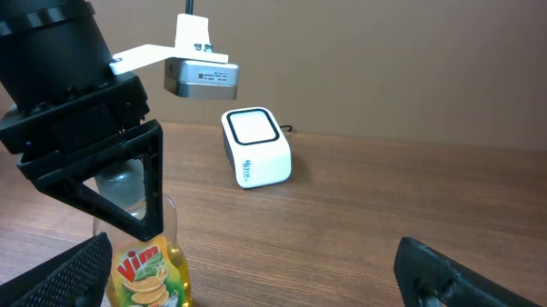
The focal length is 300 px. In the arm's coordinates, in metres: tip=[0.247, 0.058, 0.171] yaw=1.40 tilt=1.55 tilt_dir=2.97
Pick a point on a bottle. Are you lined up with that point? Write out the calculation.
Bottle: at (148, 283)
Where the gripper would land if lowered straight down: below the image
Gap right in the image ≈ -0.079 m
Gap up in the image ≈ 0.077 m
Image right, in the arm's axes = (cos(yaw), sin(yaw)) = (cos(1.40), sin(1.40)) = (0.170, 0.985)
Image up, in the arm's axes = (-sin(yaw), cos(yaw)) = (-0.985, 0.170)
Move = gap right × image right + gap up × image up = -0.079 × (0.170, 0.985) + 0.077 × (-0.985, 0.170) = (-0.089, -0.065) m
Goal = tip + move = (0.247, 0.058) + (-0.089, -0.065) = (0.158, -0.007) m
Length of the move = √((-0.089)² + (-0.065)²) = 0.110 m
Lined up (within 0.02 m)? 0.110 ≥ 0.02, so no
